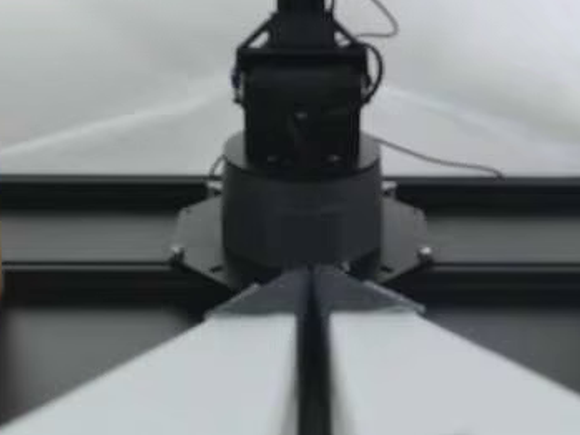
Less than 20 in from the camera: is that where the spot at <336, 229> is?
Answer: nope
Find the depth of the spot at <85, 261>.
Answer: 803 mm
